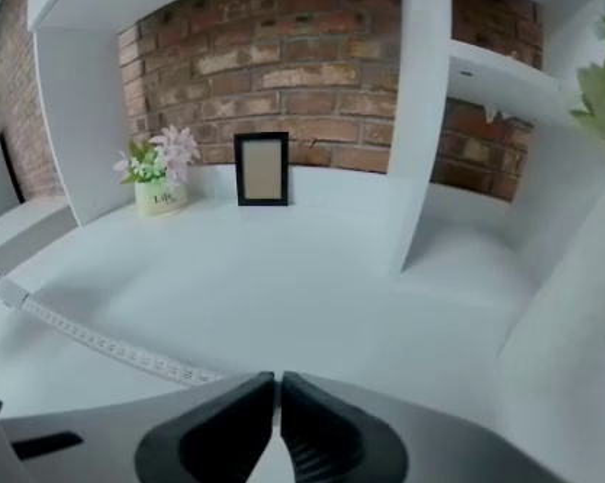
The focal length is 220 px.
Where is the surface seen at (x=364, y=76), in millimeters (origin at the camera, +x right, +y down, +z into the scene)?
(132, -337, 396)

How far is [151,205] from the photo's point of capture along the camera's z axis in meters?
0.426

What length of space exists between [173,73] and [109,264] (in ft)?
1.763

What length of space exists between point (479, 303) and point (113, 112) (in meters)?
0.861

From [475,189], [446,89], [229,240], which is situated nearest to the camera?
[446,89]

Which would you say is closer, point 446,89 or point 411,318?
point 446,89

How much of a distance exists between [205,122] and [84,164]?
331 millimetres

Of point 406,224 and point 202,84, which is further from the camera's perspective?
point 202,84

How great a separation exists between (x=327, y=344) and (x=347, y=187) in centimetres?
33.9

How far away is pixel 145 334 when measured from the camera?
171 mm

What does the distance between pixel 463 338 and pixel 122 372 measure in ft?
1.061

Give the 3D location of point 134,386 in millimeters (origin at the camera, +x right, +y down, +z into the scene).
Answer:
(-134, 115, 123)

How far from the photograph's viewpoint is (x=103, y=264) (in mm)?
266

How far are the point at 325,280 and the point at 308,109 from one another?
39.2 centimetres

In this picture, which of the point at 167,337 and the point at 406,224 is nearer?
the point at 167,337

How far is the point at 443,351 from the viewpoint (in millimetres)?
174

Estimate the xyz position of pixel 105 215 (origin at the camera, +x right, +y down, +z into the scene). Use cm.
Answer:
(-51.8, -8.4, 45.3)

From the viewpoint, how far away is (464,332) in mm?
192

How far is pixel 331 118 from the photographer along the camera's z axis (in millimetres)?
455

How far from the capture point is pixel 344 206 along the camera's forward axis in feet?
1.516

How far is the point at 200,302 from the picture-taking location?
216 mm

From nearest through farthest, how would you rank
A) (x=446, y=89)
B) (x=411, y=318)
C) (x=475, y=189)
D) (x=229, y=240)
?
(x=446, y=89) < (x=411, y=318) < (x=229, y=240) < (x=475, y=189)

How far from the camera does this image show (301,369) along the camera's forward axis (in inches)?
6.27
